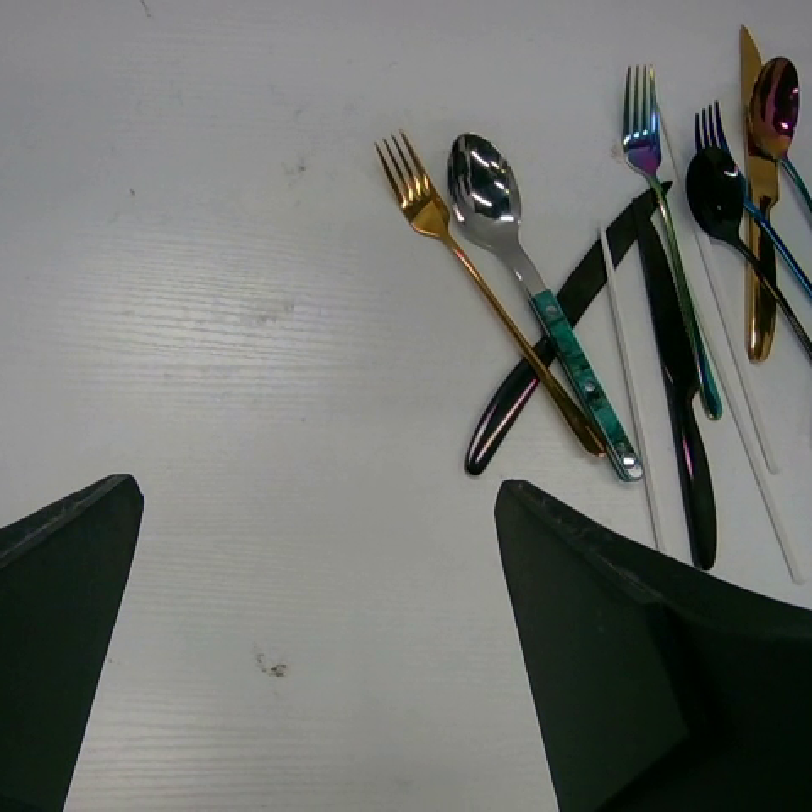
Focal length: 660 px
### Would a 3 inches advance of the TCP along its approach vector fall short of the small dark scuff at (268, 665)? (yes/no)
no

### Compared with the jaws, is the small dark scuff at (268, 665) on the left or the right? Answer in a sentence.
For alignment with the small dark scuff at (268, 665), the direction of travel is left.

